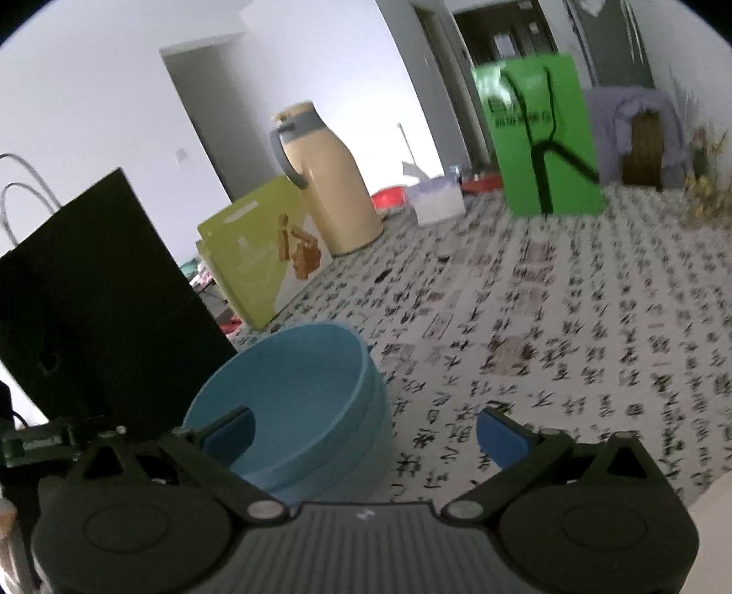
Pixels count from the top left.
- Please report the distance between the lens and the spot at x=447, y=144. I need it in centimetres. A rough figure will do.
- 275 cm.
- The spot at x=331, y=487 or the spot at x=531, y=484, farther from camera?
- The spot at x=331, y=487.
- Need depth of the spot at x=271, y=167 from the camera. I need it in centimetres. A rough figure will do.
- 353 cm.
